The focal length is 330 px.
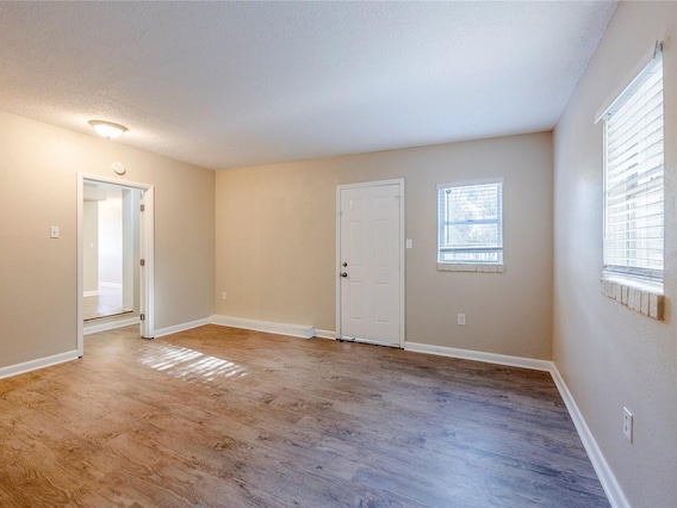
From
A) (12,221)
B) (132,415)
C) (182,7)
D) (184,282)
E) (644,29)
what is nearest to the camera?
(644,29)

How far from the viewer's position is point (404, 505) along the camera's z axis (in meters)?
1.65

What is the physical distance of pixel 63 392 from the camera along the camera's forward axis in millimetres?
2833

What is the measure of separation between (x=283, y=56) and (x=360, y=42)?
53cm

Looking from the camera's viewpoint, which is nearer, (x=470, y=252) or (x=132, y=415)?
(x=132, y=415)

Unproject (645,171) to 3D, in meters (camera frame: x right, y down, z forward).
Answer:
(1.34, -0.36, 1.49)

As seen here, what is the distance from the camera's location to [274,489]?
174 cm

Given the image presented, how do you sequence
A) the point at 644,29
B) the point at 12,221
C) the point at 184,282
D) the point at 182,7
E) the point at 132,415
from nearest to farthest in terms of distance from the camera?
the point at 644,29 → the point at 182,7 → the point at 132,415 → the point at 12,221 → the point at 184,282

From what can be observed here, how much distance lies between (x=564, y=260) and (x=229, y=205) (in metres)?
4.63

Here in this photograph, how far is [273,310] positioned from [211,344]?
1.08 meters

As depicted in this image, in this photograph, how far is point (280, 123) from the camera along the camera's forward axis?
343 centimetres

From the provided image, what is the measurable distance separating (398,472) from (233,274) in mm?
4258

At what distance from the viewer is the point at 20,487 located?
172 cm

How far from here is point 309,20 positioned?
6.19 ft

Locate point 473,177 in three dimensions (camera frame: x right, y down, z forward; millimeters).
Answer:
(1548, -883, 3864)

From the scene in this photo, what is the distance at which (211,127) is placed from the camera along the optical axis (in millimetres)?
3510

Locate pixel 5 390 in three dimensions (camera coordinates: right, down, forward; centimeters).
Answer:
(-293, 120, 287)

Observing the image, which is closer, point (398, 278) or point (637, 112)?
point (637, 112)

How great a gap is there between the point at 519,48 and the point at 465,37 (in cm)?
41

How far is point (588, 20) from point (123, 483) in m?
3.61

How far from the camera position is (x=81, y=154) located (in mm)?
3746

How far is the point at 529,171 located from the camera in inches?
143

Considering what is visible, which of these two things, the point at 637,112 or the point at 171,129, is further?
the point at 171,129
